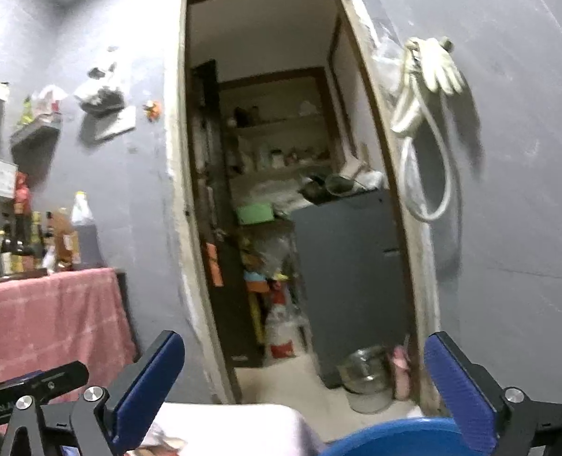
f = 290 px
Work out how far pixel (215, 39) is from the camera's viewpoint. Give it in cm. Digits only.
163

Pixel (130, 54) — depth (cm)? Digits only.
87

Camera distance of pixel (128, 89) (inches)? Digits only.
34

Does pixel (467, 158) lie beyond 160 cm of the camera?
Nope

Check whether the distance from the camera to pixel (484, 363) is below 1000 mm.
Yep

